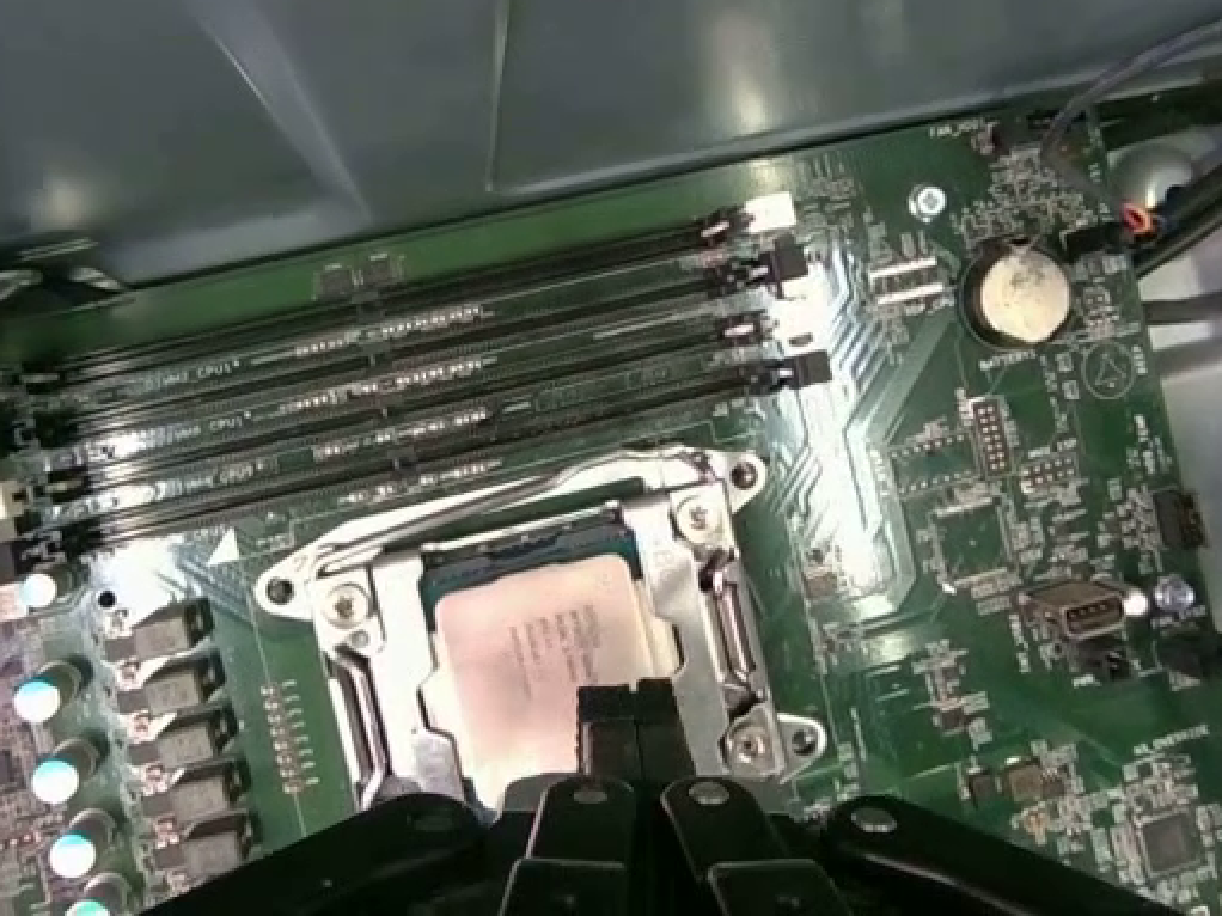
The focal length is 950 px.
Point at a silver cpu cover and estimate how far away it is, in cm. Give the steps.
Location: (460, 642)
Opposite edges: (334, 699), (749, 605)
Size in pixels = √((749 - 334)² + (699 - 605)²) = 426 px
Physical size ≈ 8.2 cm
Depth = focal length · physical size / size in pixels = 950 · 8.2 / 426 = 18.3 cm
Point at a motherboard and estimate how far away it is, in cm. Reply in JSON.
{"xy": [214, 563], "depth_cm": 18.1}
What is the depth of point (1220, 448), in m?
0.22
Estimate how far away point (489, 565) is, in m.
0.18
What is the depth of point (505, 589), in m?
0.18
